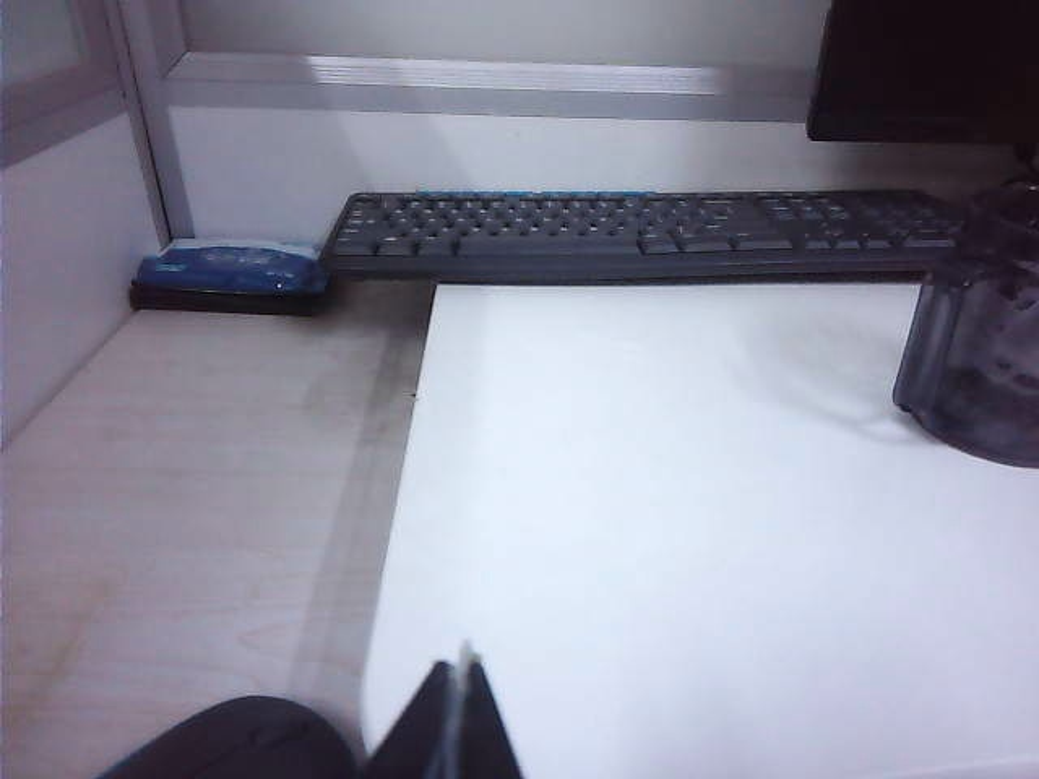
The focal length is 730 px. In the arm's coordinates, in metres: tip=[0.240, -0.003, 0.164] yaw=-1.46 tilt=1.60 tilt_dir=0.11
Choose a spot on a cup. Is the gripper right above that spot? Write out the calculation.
Cup: pixel (978, 348)
Spot straight below the gripper: below the image
Gap right in the image ≈ 0.190 m
Gap up in the image ≈ 0.210 m
Image right, in the arm's axes = (cos(yaw), sin(yaw)) = (cos(-1.46), sin(-1.46)) = (0.111, -0.994)
Image up, in the arm's axes = (-sin(yaw), cos(yaw)) = (0.994, 0.111)
Move = gap right × image right + gap up × image up = 0.190 × (0.111, -0.994) + 0.210 × (0.994, 0.111) = (0.230, -0.166) m
Target = tip + move = (0.240, -0.003) + (0.230, -0.166) = (0.470, -0.169) m
Length of the move = √(0.230² + (-0.166)²) = 0.284 m
Lined up (within 0.02 m)? 0.284 ≥ 0.02, so no
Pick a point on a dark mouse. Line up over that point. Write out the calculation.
Dark mouse: pixel (245, 739)
Spot straight below the gripper: below the image
Gap right in the image ≈ -0.072 m
Gap up in the image ≈ 0.080 m
Image right, in the arm's axes = (cos(yaw), sin(yaw)) = (cos(-1.46), sin(-1.46)) = (0.111, -0.994)
Image up, in the arm's axes = (-sin(yaw), cos(yaw)) = (0.994, 0.111)
Move = gap right × image right + gap up × image up = -0.072 × (0.111, -0.994) + 0.080 × (0.994, 0.111) = (0.072, 0.080) m
Target = tip + move = (0.240, -0.003) + (0.072, 0.080) = (0.312, 0.077) m
Length of the move = √(0.072² + 0.080²) = 0.108 m
Lined up before moving (within 0.02 m)? 0.108 ≥ 0.02, so no
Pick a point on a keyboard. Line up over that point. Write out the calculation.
Keyboard: pixel (650, 232)
Spot straight below the gripper: below the image
Gap right in the image ≈ 0.083 m
Gap up in the image ≈ 0.400 m
Image right, in the arm's axes = (cos(yaw), sin(yaw)) = (cos(-1.46), sin(-1.46)) = (0.111, -0.994)
Image up, in the arm's axes = (-sin(yaw), cos(yaw)) = (0.994, 0.111)
Move = gap right × image right + gap up × image up = 0.083 × (0.111, -0.994) + 0.400 × (0.994, 0.111) = (0.407, -0.038) m
Target = tip + move = (0.240, -0.003) + (0.407, -0.038) = (0.647, -0.041) m
Length of the move = √(0.407² + (-0.038)²) = 0.409 m
Lined up before moving (within 0.02 m)? 0.409 ≥ 0.02, so no
